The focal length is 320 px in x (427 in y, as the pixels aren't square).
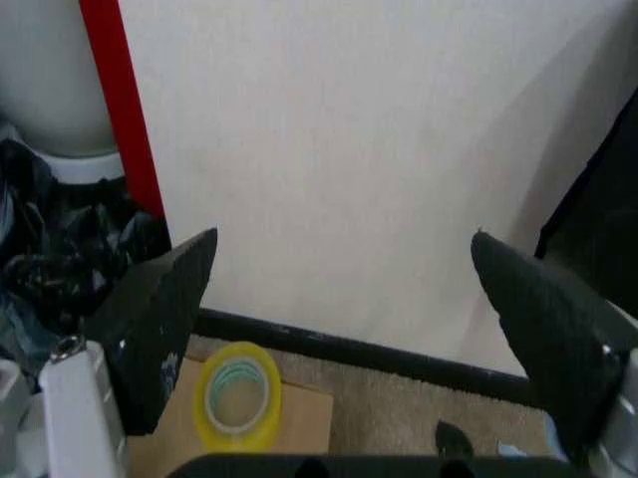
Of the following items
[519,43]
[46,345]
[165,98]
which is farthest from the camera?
[46,345]

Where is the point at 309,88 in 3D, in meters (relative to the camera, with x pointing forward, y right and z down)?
(0.350, -0.009, -0.126)

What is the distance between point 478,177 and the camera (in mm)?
373

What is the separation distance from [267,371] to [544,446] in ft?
1.573

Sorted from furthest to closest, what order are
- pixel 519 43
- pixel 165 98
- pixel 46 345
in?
pixel 46 345 → pixel 165 98 → pixel 519 43

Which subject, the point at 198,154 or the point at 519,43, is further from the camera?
the point at 198,154

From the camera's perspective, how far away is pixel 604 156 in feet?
0.878

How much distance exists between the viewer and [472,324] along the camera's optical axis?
0.499 m

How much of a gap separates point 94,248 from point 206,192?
1.011 feet

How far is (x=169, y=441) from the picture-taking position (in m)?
0.420

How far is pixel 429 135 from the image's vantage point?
0.357m

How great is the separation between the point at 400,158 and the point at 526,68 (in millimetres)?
136

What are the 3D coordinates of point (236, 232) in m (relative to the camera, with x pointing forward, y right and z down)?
(0.472, -0.118, -0.011)

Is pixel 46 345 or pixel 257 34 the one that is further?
pixel 46 345

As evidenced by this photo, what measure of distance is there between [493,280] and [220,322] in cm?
52.9

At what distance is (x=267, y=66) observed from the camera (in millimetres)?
344

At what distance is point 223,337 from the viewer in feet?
1.915

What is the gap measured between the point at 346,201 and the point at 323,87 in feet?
0.378

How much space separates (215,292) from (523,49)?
487 millimetres

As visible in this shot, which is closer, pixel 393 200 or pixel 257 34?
pixel 257 34

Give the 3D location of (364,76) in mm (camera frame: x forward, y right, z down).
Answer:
(335, 49, -130)

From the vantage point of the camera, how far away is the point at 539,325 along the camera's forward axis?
90 millimetres

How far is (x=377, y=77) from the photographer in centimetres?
33.4
